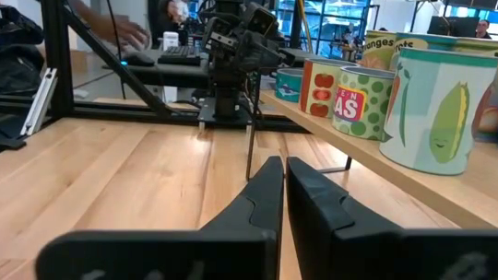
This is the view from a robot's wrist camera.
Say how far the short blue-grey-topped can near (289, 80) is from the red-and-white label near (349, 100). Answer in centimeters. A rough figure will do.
About 12 centimeters, straight-line.
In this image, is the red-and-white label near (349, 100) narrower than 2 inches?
Yes
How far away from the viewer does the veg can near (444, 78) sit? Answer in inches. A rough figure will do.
Estimated at 8 inches.
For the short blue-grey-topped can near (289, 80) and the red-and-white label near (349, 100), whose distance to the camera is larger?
That's the short blue-grey-topped can.
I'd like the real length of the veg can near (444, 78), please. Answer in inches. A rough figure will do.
Estimated 3 inches.
